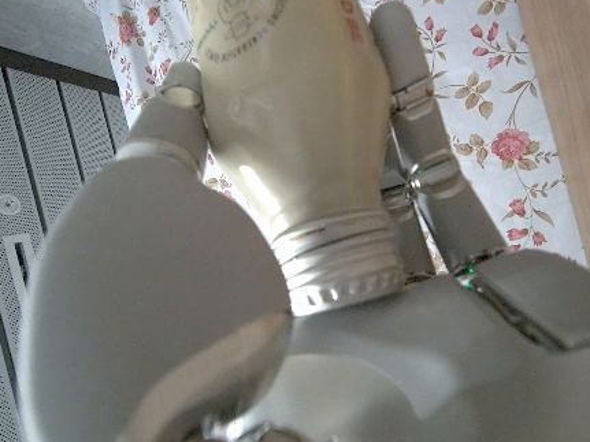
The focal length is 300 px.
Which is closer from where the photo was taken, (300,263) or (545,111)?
(300,263)

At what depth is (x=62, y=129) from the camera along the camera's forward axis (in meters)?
1.321

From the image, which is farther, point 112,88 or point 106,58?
point 112,88

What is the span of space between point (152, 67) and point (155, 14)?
114 millimetres

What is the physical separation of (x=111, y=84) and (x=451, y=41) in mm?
1706

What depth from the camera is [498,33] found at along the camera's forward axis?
47.3cm

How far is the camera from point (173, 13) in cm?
72.1

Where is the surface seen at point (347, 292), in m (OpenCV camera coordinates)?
(0.013, 0.017, 0.078)

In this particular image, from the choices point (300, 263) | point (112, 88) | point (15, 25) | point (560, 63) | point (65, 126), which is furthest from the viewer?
point (112, 88)

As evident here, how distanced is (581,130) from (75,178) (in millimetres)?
1623

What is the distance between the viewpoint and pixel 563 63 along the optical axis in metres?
0.377

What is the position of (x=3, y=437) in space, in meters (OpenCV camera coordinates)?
(-0.895, 0.610, 0.920)

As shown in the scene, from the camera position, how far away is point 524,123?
470mm

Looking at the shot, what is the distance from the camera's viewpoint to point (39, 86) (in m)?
1.282

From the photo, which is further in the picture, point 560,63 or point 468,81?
point 468,81

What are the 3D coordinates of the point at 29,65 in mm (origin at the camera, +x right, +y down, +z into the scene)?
(-1132, -610, 1266)

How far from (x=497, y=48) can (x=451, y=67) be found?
65mm

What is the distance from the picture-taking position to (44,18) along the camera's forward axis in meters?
1.130

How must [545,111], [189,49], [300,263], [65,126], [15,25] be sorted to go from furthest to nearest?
1. [65,126]
2. [15,25]
3. [189,49]
4. [545,111]
5. [300,263]

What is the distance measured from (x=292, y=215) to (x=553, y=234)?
1.794ft

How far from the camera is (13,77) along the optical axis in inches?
47.39

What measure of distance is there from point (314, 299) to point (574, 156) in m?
0.500

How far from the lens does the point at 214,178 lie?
69.2 centimetres
